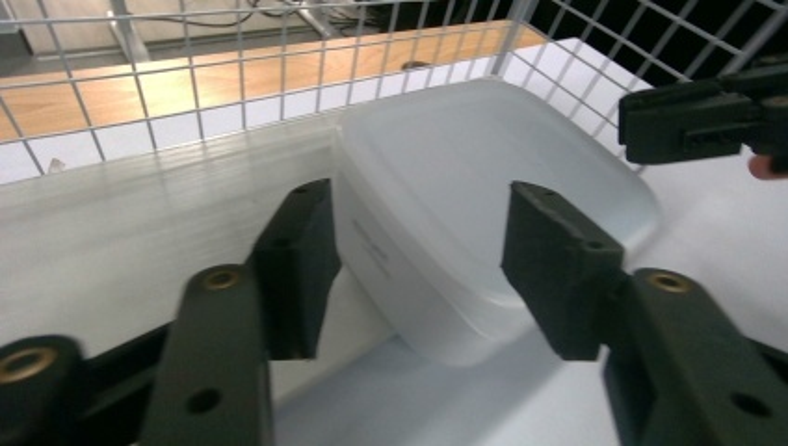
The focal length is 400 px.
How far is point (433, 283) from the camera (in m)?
0.14
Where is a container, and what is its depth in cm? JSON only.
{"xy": [435, 145], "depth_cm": 17.3}
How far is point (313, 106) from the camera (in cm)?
29.9
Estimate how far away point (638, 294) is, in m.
0.07
